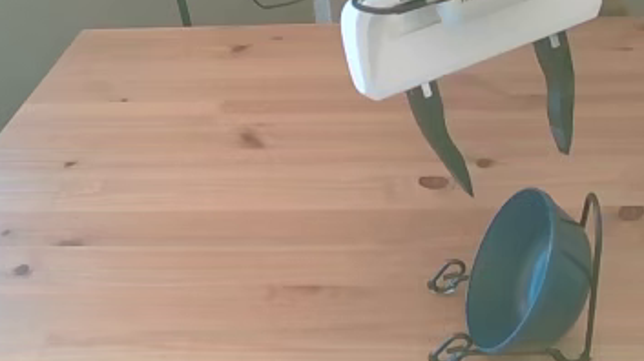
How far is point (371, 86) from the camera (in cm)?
50.6
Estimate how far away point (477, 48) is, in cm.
52.4
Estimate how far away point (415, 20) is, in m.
0.511
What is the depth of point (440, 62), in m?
0.518
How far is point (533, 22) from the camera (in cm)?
53.4
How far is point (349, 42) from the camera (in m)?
0.502
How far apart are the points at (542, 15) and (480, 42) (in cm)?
5.3
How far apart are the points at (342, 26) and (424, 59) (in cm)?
6.4
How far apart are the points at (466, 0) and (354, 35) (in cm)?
8.8
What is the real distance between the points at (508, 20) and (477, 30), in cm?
2.5
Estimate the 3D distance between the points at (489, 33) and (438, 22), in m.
0.040
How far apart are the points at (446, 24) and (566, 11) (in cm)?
9.6
